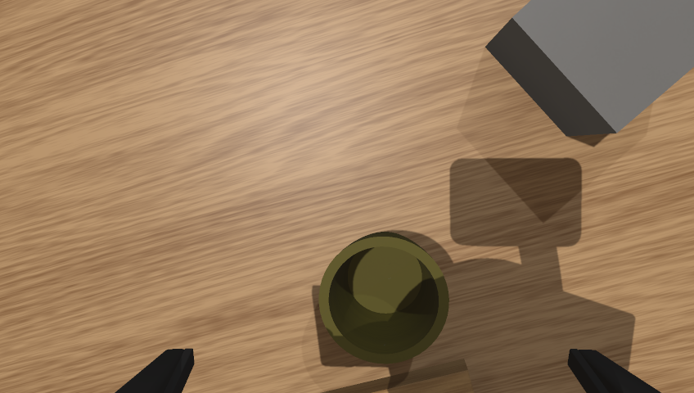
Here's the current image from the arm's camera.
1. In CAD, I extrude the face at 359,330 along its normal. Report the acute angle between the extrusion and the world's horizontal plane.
6 deg
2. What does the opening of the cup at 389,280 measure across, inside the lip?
4.1 centimetres
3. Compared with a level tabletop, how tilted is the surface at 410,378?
90 deg
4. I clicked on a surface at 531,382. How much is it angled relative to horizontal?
0 deg
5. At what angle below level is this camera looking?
83 deg
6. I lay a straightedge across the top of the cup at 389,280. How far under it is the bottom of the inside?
3.6 centimetres
